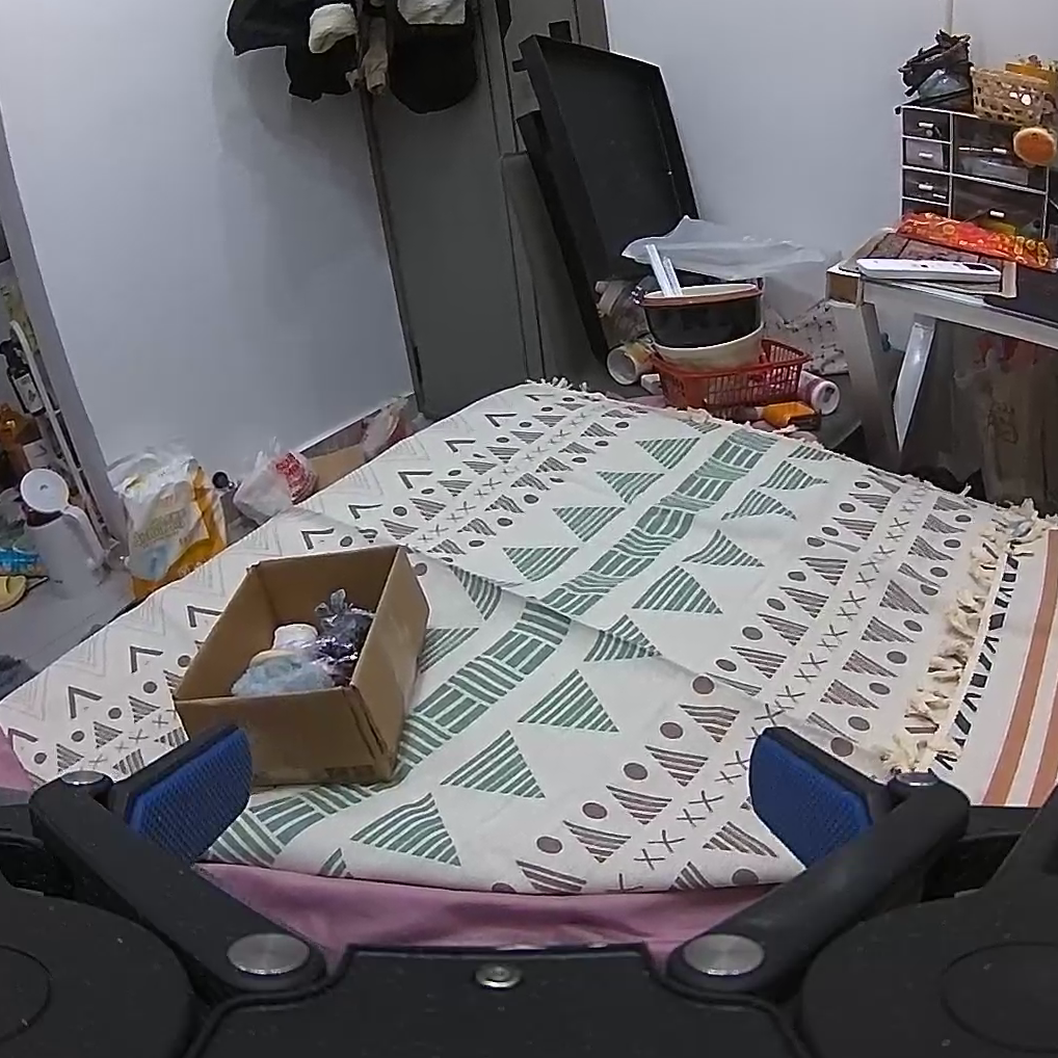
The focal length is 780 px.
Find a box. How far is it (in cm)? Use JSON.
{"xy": [334, 733], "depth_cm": 54.1}
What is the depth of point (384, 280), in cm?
203.6
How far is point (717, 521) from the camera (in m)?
0.79
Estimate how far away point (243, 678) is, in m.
0.60
